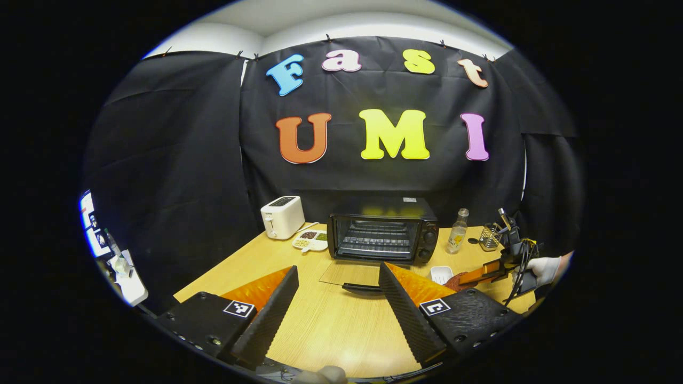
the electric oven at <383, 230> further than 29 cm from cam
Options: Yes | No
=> Yes
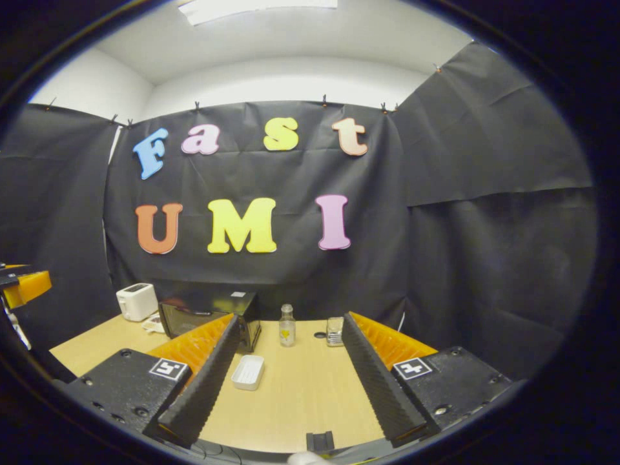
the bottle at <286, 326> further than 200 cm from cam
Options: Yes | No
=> No
